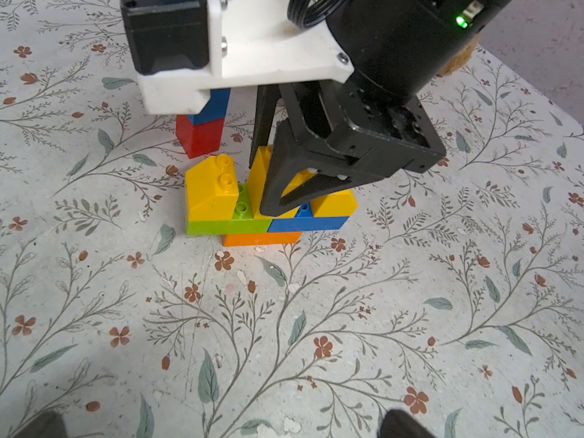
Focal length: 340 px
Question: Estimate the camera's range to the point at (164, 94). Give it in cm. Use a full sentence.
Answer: Measured from the camera, the point at (164, 94) is 14.2 centimetres away.

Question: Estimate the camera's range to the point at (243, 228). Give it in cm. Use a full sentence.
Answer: Measured from the camera, the point at (243, 228) is 24.3 centimetres away.

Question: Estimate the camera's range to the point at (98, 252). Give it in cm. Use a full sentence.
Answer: Measured from the camera, the point at (98, 252) is 22.8 centimetres away.

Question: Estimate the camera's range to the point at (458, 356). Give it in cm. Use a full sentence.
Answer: Measured from the camera, the point at (458, 356) is 28.2 centimetres away.

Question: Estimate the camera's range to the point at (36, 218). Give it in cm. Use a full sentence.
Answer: Measured from the camera, the point at (36, 218) is 22.5 centimetres away.

